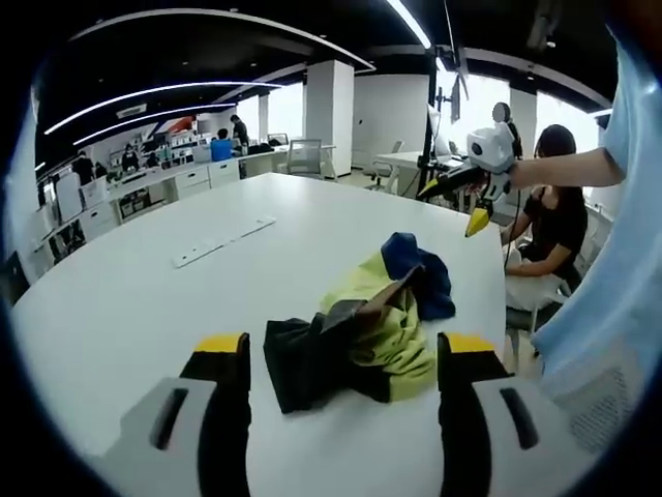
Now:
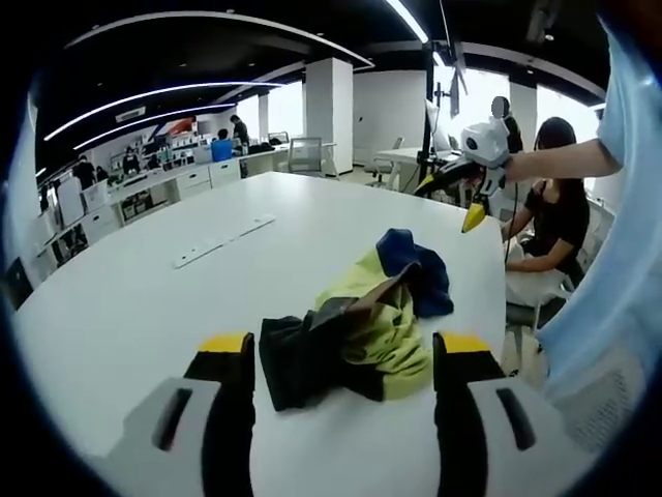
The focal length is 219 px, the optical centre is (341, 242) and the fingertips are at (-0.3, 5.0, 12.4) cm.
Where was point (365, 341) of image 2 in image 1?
[373, 343]
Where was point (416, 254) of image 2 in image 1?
[419, 257]
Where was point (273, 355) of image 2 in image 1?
[279, 357]
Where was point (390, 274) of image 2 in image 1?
[395, 278]
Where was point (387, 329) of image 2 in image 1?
[394, 331]
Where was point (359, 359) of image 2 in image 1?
[367, 361]
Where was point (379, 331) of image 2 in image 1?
[386, 334]
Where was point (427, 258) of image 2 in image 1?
[430, 261]
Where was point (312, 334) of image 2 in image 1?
[323, 336]
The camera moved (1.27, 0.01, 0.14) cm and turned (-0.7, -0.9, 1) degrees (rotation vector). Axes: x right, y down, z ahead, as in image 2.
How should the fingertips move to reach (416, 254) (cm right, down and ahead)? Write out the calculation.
In image 1: (419, 257)
Lens distortion: small
Corrected for the turn = (419, 257) rotated by (0.7, 0.9, -1) degrees = (423, 253)
Shift in x = 423 - 416 = 7 px, too small to triangulate
Estimated depth: about 31.0 cm
Right of the camera: about 11.0 cm
Down from the camera: about 1.7 cm
Offset = (right, down, depth) - fingertips = (11.0, 1.7, 31.0) - (-0.3, 5.0, 12.4) = (11.3, -3.3, 18.6) cm
Would closing now pinch that exact spot? no
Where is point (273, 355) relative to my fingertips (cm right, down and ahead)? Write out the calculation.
In image 1: (279, 357)
Lens distortion: too large to triangulate
Estimated depth: about 21.2 cm
Right of the camera: about -7.6 cm
Down from the camera: about 12.6 cm
Offset = (right, down, depth) - fingertips = (-7.6, 12.6, 21.2) - (-0.3, 5.0, 12.4) = (-7.3, 7.6, 8.8) cm
Would closing now pinch that exact spot? no
